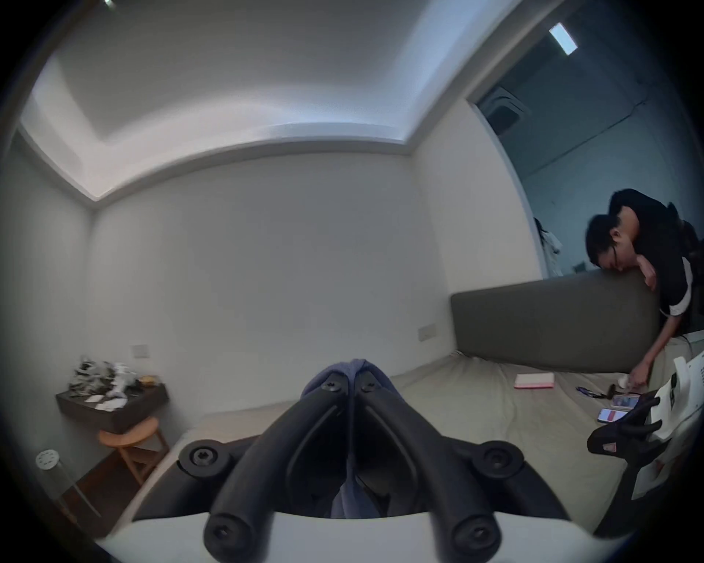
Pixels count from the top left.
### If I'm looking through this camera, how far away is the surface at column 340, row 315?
About 1.372 m from the camera.

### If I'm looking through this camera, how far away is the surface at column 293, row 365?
About 1.246 m from the camera.

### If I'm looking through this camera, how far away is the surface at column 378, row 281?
About 1.473 m from the camera.

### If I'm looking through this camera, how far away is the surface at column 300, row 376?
About 1.246 m from the camera.

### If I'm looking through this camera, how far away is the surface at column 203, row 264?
About 1.184 m from the camera.

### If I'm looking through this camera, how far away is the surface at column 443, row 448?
About 0.048 m from the camera.

